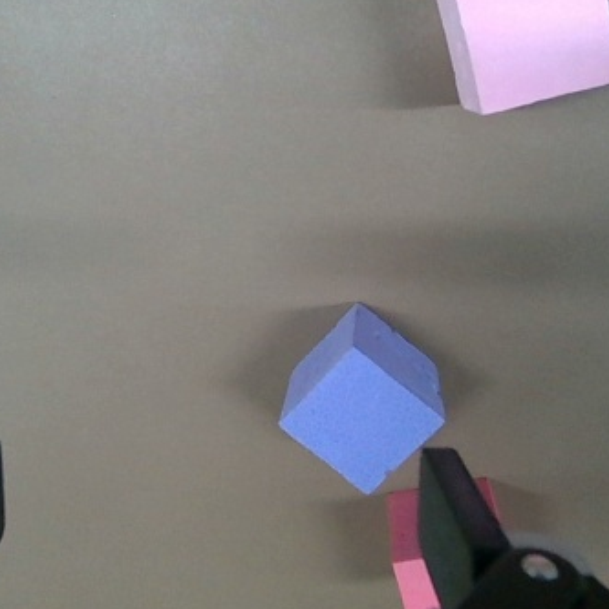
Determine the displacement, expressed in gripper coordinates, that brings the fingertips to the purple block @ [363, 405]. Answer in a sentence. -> The fingertips will meet the purple block @ [363, 405] after a gripper-frame move of 6.2 cm to the right, 4.6 cm down and 18.0 cm forward.
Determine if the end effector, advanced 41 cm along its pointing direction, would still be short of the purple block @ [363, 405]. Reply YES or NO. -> NO
